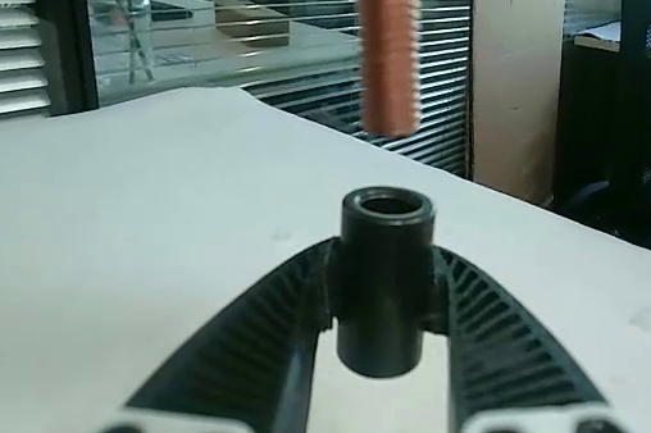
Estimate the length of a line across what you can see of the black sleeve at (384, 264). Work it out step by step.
Actual size ≈ 4.5 cm
Endpoints: (376, 186), (397, 377)
Size in pixels = √((397 − 376)² + (377 − 186)²) = 192 px
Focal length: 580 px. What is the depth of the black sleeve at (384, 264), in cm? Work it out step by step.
Distance from the camera = focal length × actual size ÷ size in pixels = 580 × 4.5 ÷ 192 = 13.6 cm
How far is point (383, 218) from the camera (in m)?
0.126
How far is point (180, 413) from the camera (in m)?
0.084
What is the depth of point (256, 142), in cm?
64.5
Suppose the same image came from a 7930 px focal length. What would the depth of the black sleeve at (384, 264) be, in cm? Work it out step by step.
Distance from the camera = focal length × actual size ÷ size in pixels = 7930 × 4.5 ÷ 192 = 185.9 cm
